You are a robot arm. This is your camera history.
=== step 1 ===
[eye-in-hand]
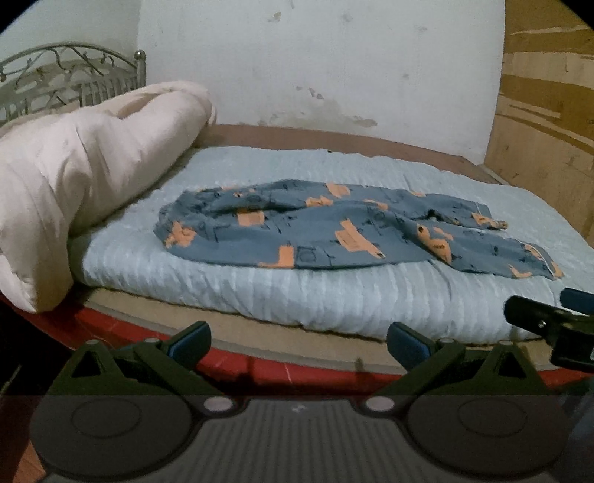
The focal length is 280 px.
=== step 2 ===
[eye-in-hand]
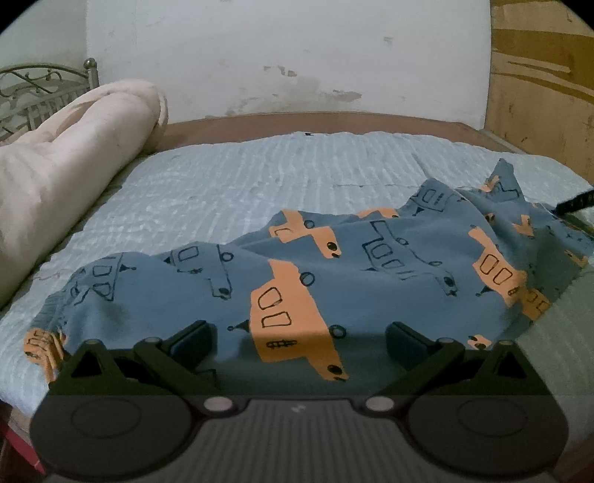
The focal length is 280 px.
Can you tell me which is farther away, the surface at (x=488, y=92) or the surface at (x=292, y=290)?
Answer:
The surface at (x=488, y=92).
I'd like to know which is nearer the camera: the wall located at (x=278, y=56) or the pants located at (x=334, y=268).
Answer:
The pants.
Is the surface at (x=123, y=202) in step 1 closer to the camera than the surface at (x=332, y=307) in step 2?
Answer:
No.
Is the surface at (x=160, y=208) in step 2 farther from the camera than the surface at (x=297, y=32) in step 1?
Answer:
No.
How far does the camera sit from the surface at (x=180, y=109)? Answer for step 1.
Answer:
25.0 inches.
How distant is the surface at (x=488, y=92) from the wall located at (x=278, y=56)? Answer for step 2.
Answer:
44.8 inches.
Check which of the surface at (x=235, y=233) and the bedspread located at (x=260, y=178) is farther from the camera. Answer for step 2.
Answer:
The bedspread located at (x=260, y=178).
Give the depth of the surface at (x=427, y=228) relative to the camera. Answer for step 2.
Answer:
8.6 inches.
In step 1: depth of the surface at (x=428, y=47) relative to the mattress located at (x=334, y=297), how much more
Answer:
32.2 inches.
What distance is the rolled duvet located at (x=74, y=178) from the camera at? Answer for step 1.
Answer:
10.5 inches.
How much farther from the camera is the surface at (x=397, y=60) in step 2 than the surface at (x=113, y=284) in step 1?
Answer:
29.5 inches.
